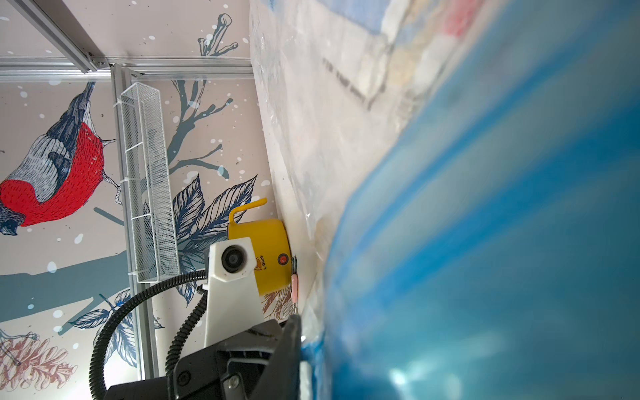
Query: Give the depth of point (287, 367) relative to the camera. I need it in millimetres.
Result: 70 millimetres or so.
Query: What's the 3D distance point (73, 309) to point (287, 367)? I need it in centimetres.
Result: About 78.0 centimetres, straight-line.
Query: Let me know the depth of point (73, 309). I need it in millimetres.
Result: Looks like 545 millimetres.
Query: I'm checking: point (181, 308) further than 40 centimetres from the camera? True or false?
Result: True
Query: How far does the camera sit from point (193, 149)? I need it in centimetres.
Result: Maybe 66.1 centimetres.
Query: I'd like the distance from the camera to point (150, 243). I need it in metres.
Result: 0.560 metres from the camera.
